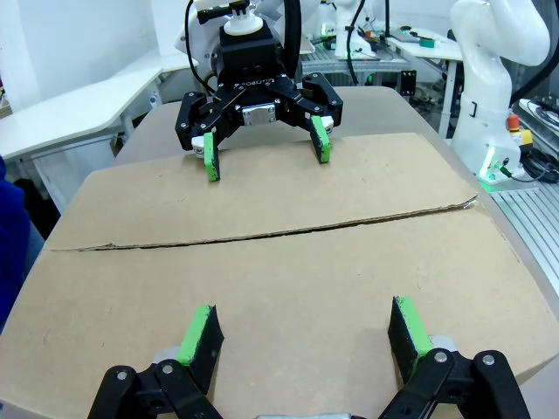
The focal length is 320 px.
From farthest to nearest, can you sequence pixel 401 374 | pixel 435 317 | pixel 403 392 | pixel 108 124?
pixel 108 124 > pixel 435 317 > pixel 401 374 > pixel 403 392

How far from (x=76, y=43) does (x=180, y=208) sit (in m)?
1.971

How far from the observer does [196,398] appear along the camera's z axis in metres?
0.078

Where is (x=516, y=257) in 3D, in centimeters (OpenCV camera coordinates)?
(15.5, 2.9, 16.6)

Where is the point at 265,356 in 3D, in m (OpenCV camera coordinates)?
(-0.007, 0.067, 0.139)

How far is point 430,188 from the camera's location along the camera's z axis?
0.740ft

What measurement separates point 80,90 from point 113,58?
1.075 m

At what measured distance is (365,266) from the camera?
0.177 metres

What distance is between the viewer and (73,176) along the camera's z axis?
4.816 feet

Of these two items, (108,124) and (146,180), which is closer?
(146,180)

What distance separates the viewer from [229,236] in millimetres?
205

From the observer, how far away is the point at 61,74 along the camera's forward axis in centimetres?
136.7

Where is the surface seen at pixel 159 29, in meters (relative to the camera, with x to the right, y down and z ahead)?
(-0.741, -1.139, 1.622)

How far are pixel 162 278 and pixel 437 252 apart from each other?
0.169 meters

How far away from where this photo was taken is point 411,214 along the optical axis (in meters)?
0.207

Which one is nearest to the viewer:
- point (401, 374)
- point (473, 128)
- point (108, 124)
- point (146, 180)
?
point (401, 374)

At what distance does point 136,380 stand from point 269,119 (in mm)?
261

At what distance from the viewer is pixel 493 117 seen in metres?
0.529

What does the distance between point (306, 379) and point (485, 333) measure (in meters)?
0.095

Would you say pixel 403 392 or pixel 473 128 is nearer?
pixel 403 392

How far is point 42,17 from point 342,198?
187.0 cm

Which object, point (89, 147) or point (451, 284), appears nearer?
point (451, 284)

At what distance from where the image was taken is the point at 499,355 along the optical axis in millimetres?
79
